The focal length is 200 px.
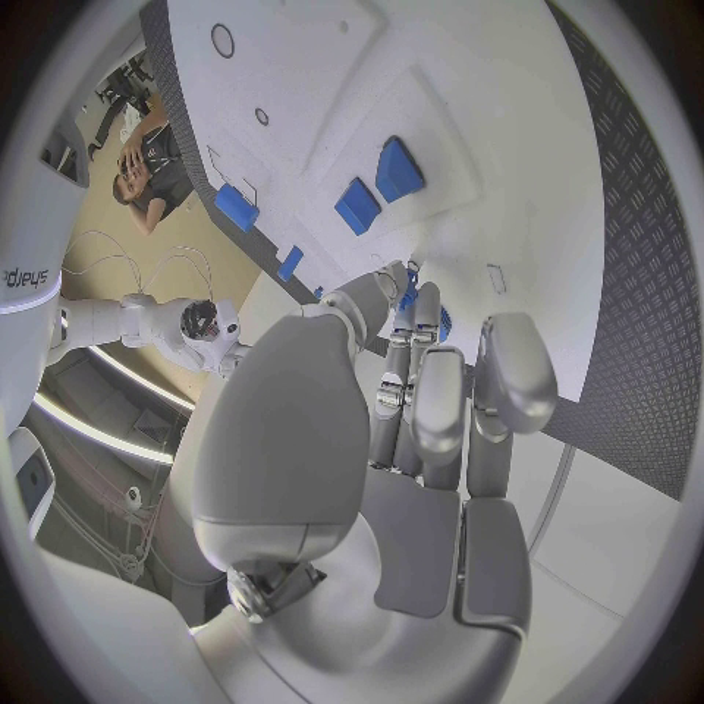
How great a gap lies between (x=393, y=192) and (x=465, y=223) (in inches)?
1.69

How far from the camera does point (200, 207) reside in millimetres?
1319

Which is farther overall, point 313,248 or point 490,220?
point 313,248

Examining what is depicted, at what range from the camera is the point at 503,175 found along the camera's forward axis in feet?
0.181

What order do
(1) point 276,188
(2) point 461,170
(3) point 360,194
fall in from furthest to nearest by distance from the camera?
(1) point 276,188
(3) point 360,194
(2) point 461,170

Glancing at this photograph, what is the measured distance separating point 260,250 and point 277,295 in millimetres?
993

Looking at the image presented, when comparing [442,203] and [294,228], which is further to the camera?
[294,228]

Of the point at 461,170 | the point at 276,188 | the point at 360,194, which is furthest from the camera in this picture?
the point at 276,188

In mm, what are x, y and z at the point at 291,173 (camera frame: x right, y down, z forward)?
(-52, -118, 132)

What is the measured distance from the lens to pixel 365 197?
4.05 inches

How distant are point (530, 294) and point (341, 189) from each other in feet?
0.427

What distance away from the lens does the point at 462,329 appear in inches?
6.39

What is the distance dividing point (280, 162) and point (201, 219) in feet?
6.754

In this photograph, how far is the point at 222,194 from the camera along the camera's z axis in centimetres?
20.2

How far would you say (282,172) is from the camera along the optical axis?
136 mm

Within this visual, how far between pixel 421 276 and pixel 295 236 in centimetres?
16.2

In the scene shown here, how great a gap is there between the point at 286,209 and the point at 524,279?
21.9 centimetres

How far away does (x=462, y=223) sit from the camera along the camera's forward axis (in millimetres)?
88

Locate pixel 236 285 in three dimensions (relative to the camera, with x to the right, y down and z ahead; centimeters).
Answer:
(-102.9, -48.2, 151.9)

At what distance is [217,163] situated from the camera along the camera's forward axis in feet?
0.462

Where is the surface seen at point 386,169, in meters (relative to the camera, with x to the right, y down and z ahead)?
(0.013, -0.063, 0.070)

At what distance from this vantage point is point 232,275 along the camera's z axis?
4.925ft
